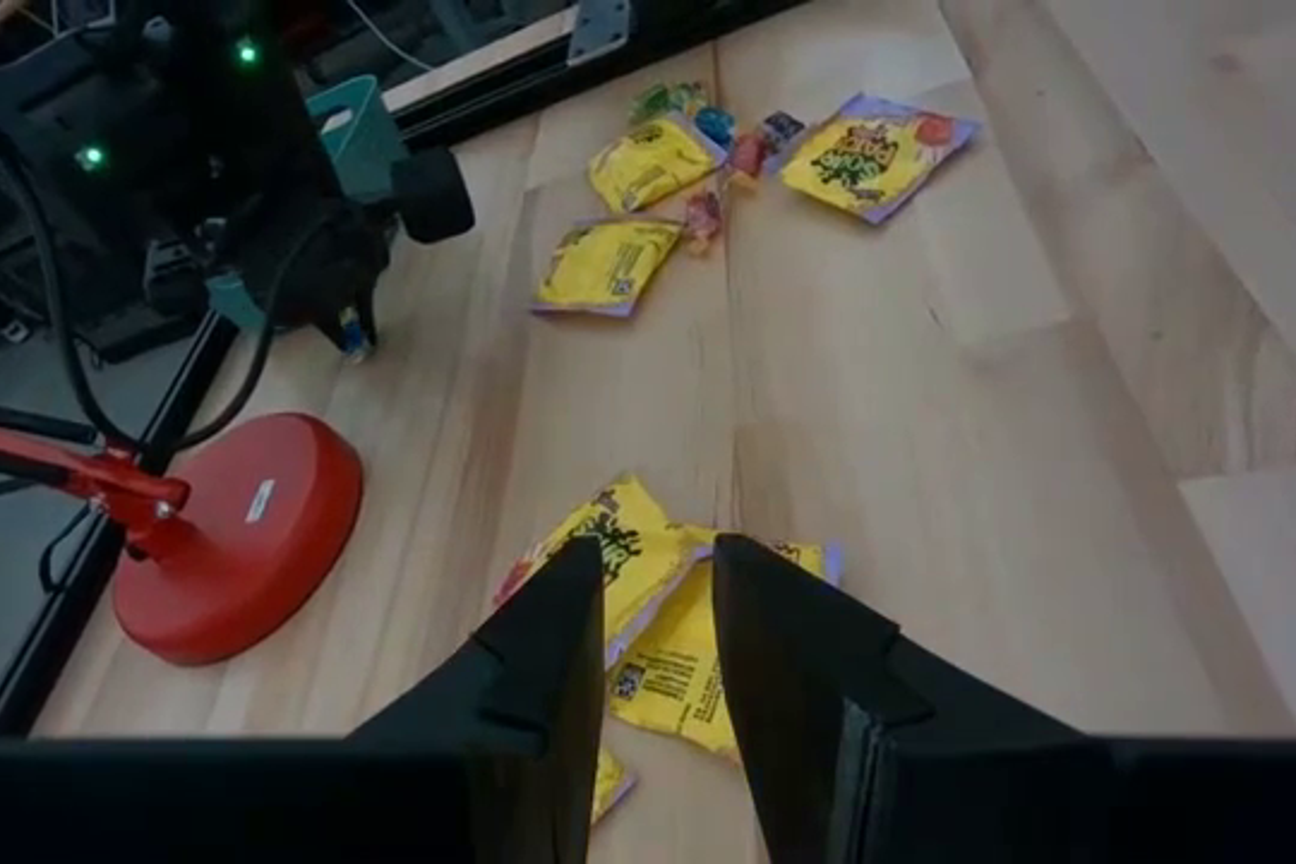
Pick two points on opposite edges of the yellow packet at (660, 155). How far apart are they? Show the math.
Actual size ≈ 7.2 cm
Edges: (598, 190), (701, 134)
Size in the image = √((701 − 598)² + (190 − 134)²) = 117 px
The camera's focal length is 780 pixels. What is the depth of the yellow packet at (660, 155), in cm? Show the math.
Distance from the camera = focal length × actual size ÷ size in the image = 780 × 7.2 ÷ 117 = 48.0 cm
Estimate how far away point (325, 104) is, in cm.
63.5
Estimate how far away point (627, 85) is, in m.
0.58
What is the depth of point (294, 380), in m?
0.52
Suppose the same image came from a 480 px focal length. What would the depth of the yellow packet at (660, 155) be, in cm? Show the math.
Distance from the camera = focal length × actual size ÷ size in the image = 480 × 7.2 ÷ 117 = 29.5 cm
